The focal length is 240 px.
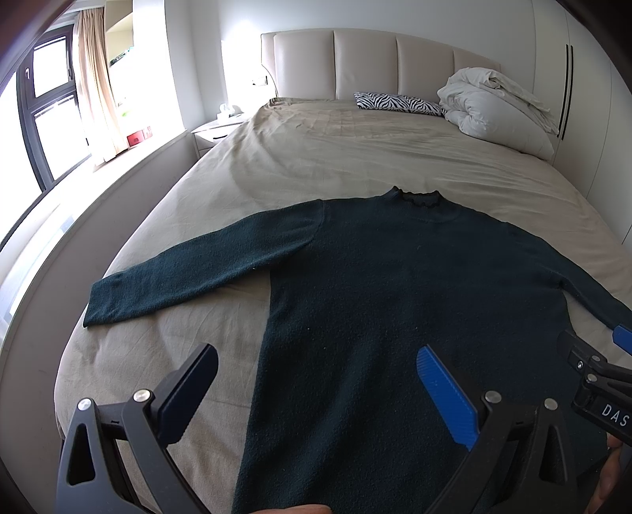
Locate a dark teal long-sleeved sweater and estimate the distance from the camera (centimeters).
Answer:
(395, 277), 30.4 centimeters

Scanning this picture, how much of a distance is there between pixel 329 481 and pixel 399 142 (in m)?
0.901

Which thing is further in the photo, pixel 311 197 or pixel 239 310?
pixel 311 197

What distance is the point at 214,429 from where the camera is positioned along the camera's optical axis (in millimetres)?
183

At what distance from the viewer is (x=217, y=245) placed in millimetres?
358

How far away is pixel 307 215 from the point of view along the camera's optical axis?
0.401m

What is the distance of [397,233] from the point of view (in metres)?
0.361

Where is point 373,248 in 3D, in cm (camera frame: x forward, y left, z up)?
(34.1, -8.1, 3.5)

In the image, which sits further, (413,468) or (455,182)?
(455,182)

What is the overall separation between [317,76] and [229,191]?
1.563 meters

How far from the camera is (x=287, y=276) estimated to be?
312 mm

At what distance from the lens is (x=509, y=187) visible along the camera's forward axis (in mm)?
505

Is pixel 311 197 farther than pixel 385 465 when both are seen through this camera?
Yes

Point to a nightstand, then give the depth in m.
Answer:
(215, 133), 1.536 m

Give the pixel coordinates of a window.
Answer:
(47, 111)

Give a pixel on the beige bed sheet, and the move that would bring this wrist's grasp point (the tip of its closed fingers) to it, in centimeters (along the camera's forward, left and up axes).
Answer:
(316, 158), offset (46.1, 0.0, 33.9)

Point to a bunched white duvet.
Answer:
(494, 107)

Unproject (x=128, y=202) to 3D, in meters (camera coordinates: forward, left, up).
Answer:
(1.093, 1.146, 0.432)

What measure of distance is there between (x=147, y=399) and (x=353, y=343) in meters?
0.215

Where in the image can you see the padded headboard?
[367,63]

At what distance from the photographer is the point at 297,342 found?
9.81 inches

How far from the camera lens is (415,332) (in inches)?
9.97

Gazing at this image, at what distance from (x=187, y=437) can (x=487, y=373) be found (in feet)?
1.074
